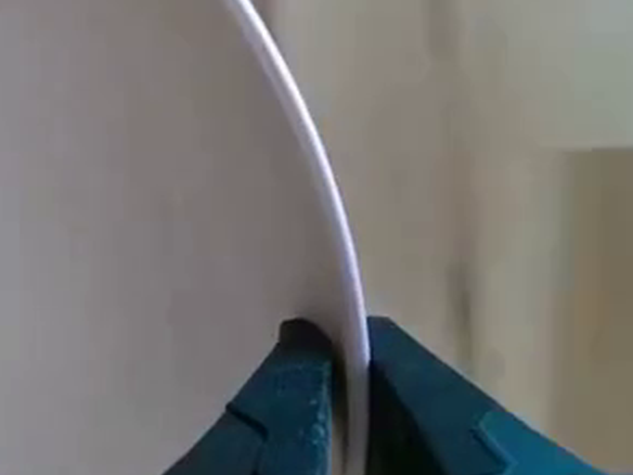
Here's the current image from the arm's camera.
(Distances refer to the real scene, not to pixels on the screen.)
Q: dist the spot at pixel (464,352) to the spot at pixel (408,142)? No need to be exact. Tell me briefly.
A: About 5cm, straight-line.
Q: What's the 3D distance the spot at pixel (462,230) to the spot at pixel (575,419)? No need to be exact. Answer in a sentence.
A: My estimate is 5cm.
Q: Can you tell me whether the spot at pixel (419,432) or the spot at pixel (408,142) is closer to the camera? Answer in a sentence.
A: The nearer one is the spot at pixel (419,432).
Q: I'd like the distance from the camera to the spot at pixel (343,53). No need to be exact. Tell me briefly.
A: About 14cm.
